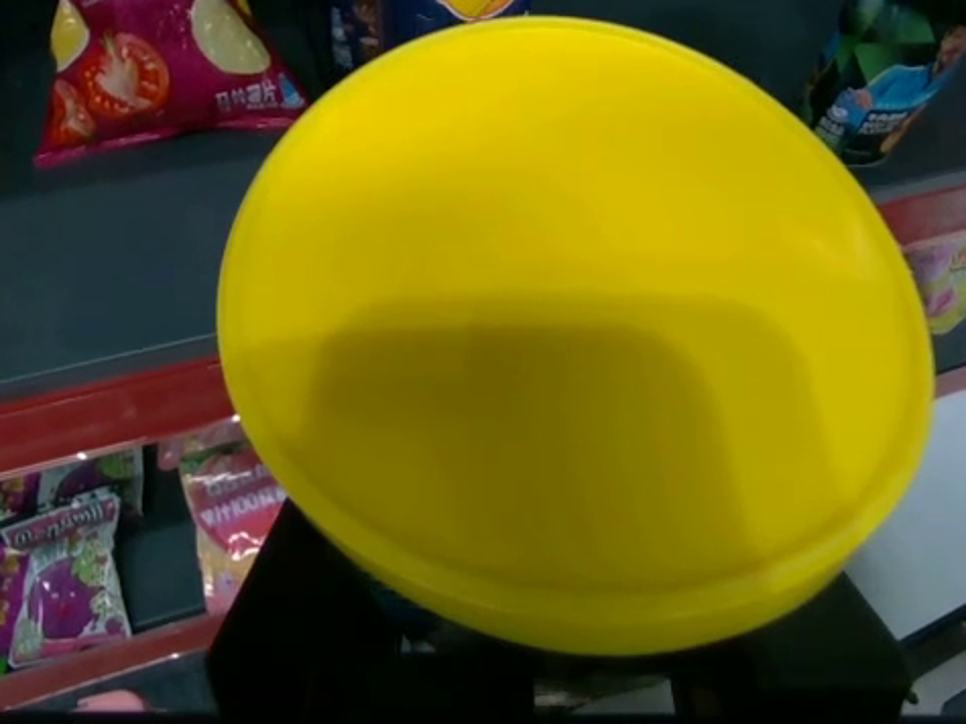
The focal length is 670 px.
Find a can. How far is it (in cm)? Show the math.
Position in the image: (889, 55)
Edges: (819, 59), (927, 103)
Apparent span = √((927 - 819)² + (103 - 59)²) = 117 px
Physical span ≈ 6.7 cm
Depth = focal length · physical span / apparent span = 670 · 6.7 / 117 = 38.4 cm
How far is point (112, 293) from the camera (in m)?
0.336
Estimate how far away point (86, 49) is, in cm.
36.7
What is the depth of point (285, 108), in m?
0.415
